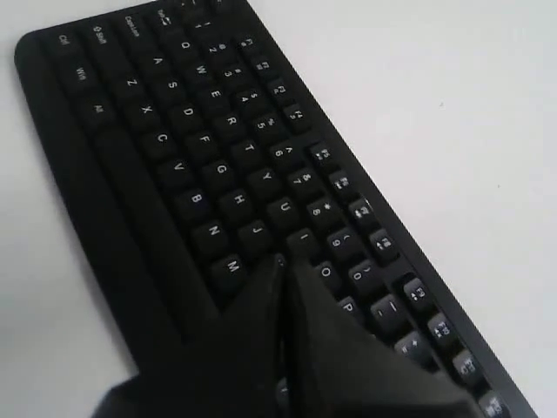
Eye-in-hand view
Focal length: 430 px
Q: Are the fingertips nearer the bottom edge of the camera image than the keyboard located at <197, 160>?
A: yes
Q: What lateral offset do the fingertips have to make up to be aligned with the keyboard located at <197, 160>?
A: left 4.2 cm
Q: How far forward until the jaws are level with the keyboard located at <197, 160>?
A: 11.3 cm
